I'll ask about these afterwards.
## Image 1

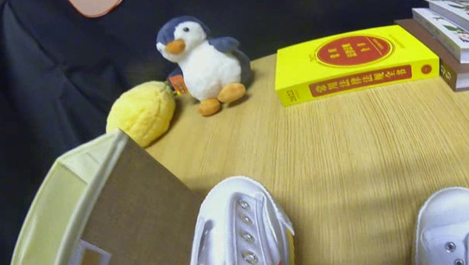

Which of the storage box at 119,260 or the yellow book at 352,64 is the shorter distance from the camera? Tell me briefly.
The storage box is closest.
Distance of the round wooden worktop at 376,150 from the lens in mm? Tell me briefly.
I'd say 261 mm.
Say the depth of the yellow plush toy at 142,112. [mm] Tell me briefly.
The depth is 488 mm.
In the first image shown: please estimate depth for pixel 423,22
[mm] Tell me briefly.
The camera is 342 mm from pixel 423,22.
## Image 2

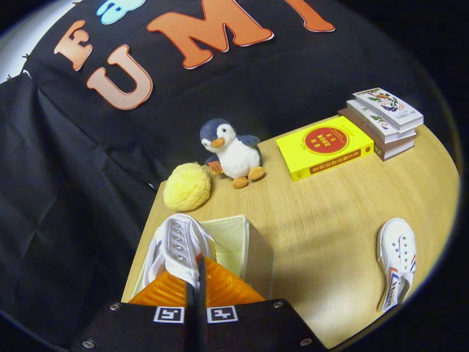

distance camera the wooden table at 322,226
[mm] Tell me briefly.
341 mm or so.
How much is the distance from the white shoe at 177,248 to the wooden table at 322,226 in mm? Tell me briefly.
Best guess: 324 mm.
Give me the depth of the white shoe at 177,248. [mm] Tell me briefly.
I'd say 123 mm.
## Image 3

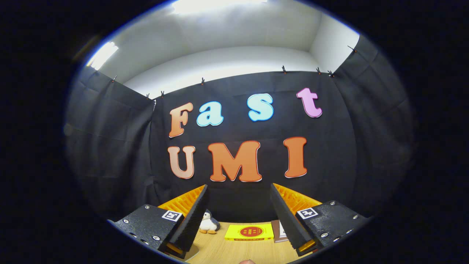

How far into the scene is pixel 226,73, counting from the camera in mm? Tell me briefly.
Pixel 226,73 sits about 1506 mm away.
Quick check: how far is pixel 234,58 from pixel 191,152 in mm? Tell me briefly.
Around 1788 mm.
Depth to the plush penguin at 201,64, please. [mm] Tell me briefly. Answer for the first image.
About 452 mm from the camera.
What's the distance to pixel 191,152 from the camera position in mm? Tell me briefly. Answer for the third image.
Somewhere near 858 mm.
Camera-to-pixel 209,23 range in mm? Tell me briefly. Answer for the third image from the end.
647 mm, roughly.
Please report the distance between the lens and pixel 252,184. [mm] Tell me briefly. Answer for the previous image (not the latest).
About 527 mm.
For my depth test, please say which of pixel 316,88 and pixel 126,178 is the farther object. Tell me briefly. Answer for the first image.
pixel 316,88
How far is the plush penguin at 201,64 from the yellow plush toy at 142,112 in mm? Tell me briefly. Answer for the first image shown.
Around 156 mm, point to point.
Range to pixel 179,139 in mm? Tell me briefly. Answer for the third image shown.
I'd say 917 mm.
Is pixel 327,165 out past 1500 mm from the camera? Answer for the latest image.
No
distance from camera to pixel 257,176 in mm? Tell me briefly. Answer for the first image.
About 323 mm from the camera.
